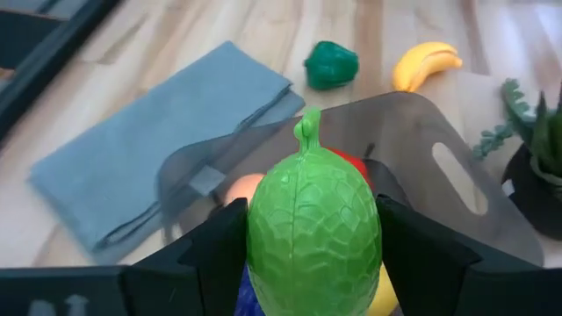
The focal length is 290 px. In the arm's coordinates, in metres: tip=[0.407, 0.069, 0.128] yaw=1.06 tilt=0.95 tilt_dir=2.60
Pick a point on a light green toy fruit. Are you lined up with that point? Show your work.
Light green toy fruit: pixel (313, 230)
Going straight down, the gripper lands at: (310, 210)
Gap right in the picture: about -0.003 m
Gap up in the picture: about -0.018 m
Picture right, in the arm's axes = (cos(yaw), sin(yaw)) = (cos(1.06), sin(1.06)) = (0.489, 0.872)
Picture up, in the arm's axes = (-sin(yaw), cos(yaw)) = (-0.872, 0.489)
Move = gap right * picture right + gap up * picture up = -0.003 * (0.489, 0.872) + (-0.018) * (-0.872, 0.489) = (0.014, -0.011) m
Target = tip + move = (0.407, 0.069) + (0.014, -0.011) = (0.421, 0.058) m
Length of the move = sqrt(0.014^2 + (-0.011)^2) = 0.018 m
Lined up (within 0.02 m)? 0.018 < 0.02, so yes
